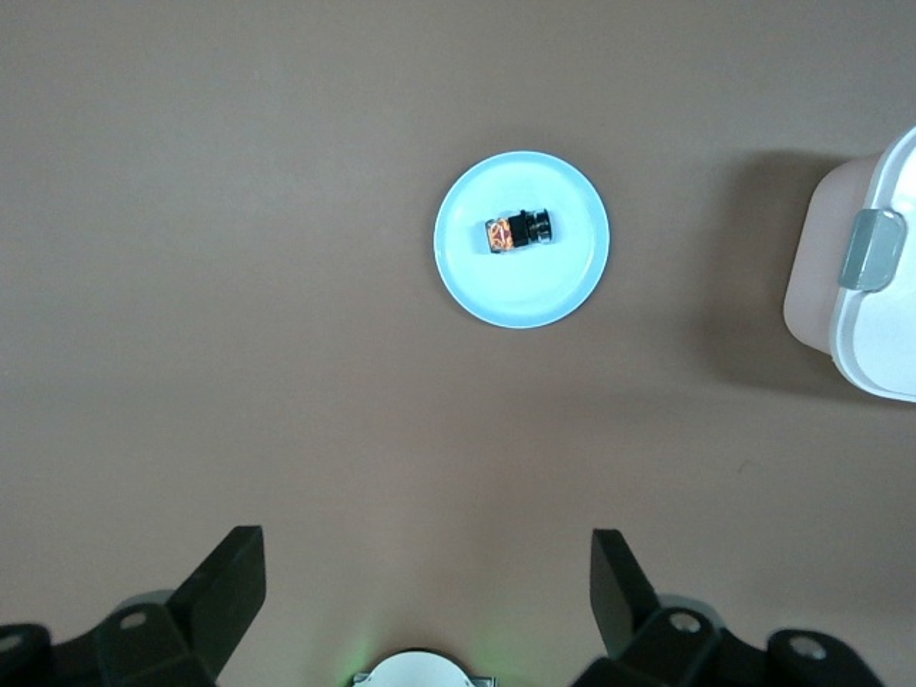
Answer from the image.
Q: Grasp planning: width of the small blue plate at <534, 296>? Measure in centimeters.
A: 18.7 cm
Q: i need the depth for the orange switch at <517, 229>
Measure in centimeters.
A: 57.7 cm
